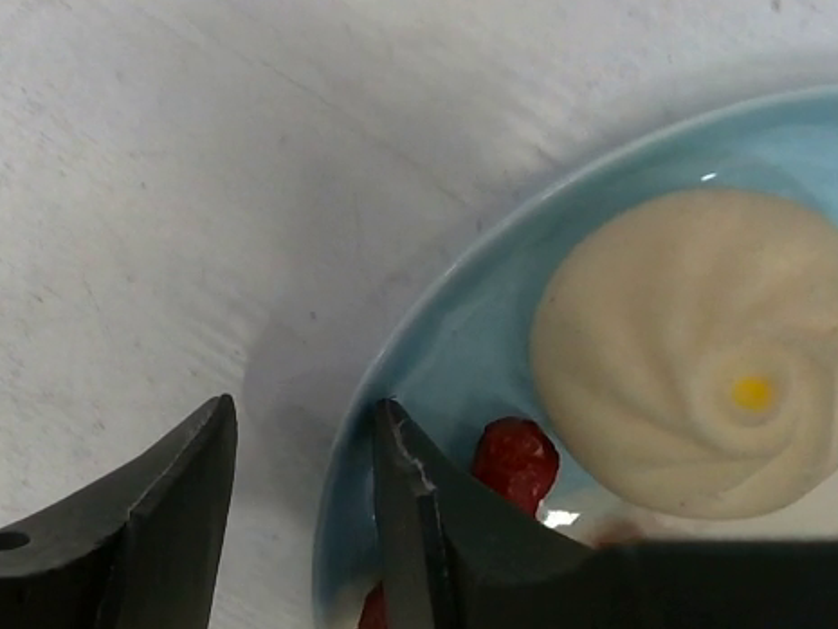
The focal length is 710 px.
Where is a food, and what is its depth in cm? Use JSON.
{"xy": [714, 336], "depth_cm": 12.2}
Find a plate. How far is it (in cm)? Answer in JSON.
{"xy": [829, 146], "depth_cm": 13.1}
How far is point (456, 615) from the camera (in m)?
0.052
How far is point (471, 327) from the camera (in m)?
0.147
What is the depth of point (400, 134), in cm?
14.5
